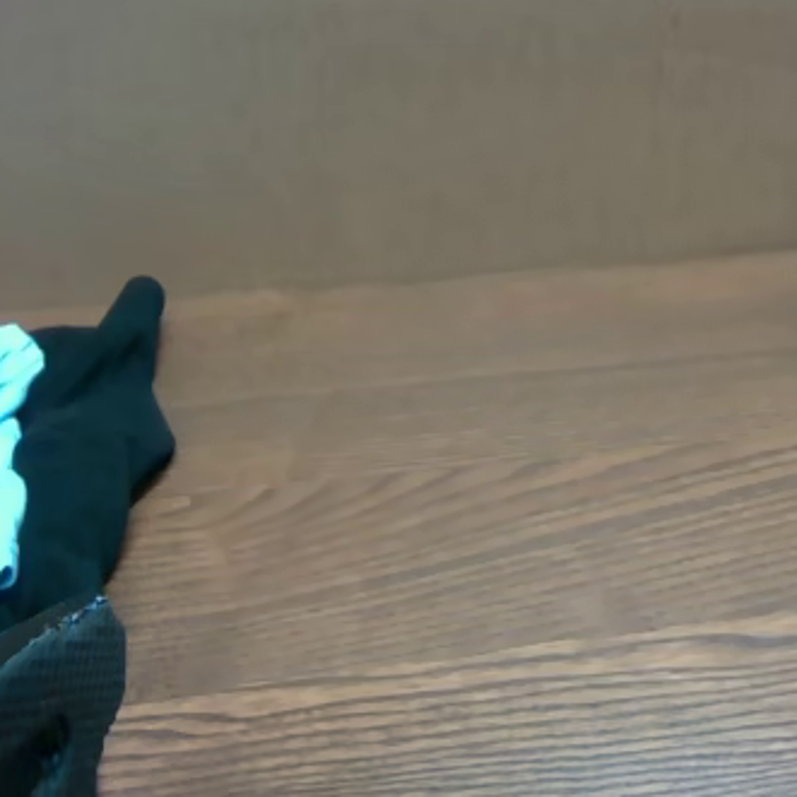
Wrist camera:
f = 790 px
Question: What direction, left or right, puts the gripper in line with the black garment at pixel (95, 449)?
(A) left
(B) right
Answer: (A)

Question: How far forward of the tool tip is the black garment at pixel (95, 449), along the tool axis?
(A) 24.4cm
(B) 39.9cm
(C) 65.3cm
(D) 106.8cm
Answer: (A)

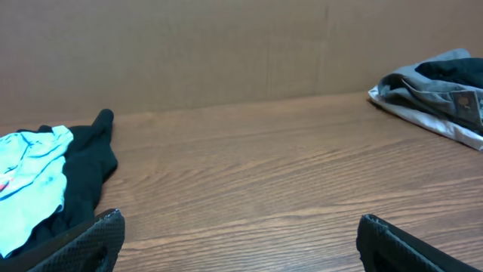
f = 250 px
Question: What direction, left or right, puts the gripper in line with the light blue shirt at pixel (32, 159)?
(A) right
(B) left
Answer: (B)

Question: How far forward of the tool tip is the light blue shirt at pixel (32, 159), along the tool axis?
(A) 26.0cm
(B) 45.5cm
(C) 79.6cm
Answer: (A)

